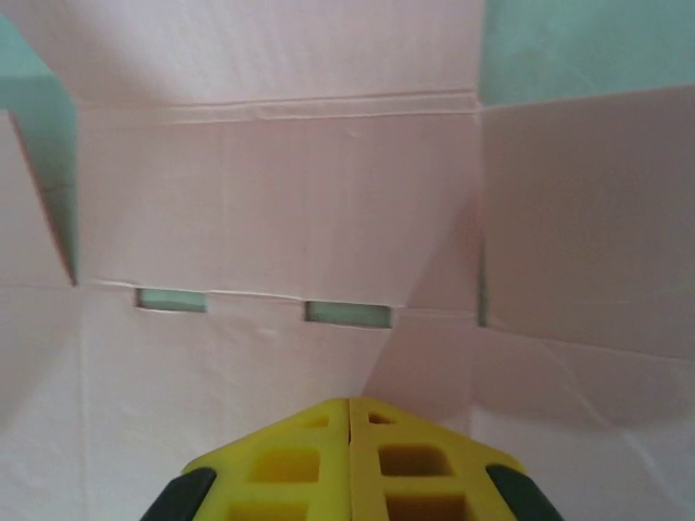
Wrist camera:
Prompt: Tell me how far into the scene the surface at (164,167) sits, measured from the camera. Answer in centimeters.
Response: 10.3 centimeters.

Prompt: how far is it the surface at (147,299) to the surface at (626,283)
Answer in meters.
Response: 0.109 meters.

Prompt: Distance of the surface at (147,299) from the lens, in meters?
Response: 0.107 meters.

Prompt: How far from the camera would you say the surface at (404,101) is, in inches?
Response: 3.6 inches.

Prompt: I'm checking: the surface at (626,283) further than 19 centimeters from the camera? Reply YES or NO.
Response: NO.

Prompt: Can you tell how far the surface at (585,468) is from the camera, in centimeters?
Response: 8.9 centimeters.

